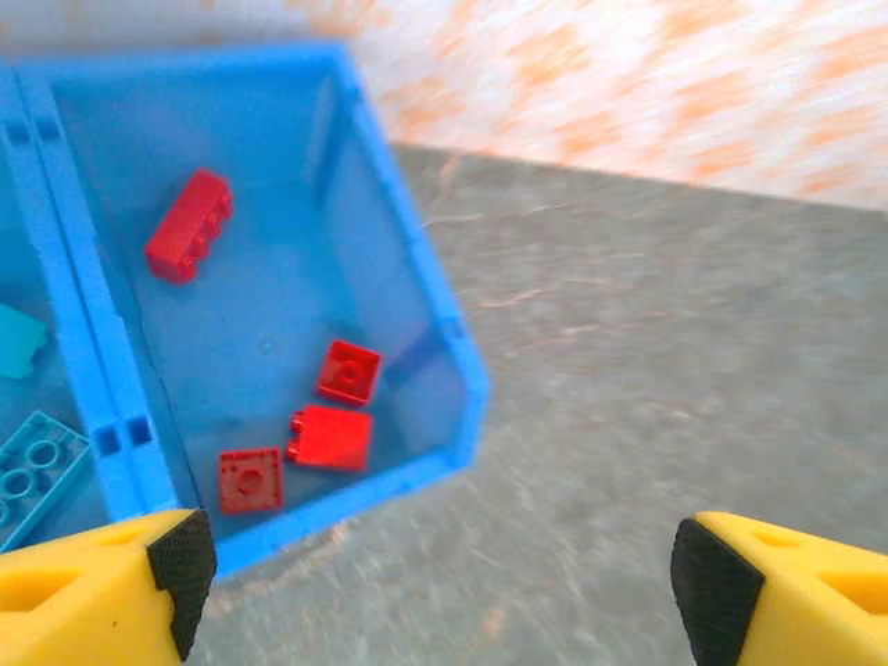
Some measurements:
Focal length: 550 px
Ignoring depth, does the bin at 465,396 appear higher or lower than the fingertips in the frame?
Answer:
In the frame, the bin at 465,396 appears higher than the fingertips.
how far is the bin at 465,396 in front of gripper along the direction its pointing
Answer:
6.0 inches or so.
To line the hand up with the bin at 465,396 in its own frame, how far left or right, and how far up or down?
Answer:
You'd move 0.4 inches right and 2.7 inches down.
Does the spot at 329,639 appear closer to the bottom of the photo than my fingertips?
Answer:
Yes.
